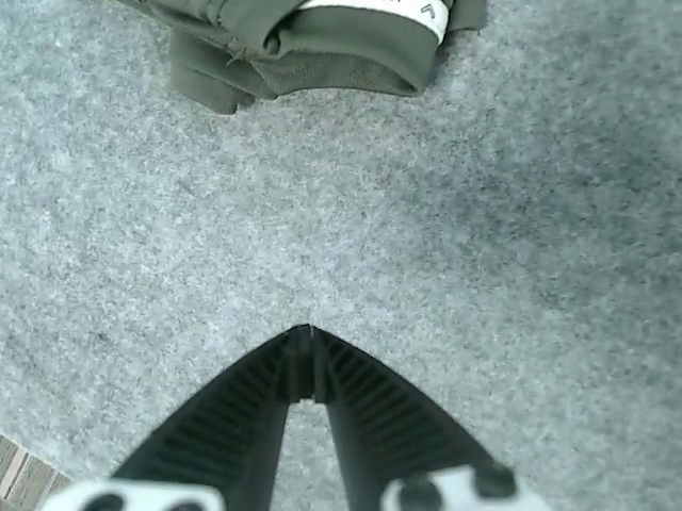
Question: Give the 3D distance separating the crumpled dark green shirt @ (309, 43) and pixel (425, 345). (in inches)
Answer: 4.9

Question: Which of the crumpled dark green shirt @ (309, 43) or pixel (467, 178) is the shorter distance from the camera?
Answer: crumpled dark green shirt @ (309, 43)

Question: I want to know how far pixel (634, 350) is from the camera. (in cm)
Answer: 19.1

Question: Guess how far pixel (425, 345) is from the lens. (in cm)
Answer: 20.2

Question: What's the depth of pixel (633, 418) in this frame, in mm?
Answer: 197

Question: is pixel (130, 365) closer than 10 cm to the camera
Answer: nope

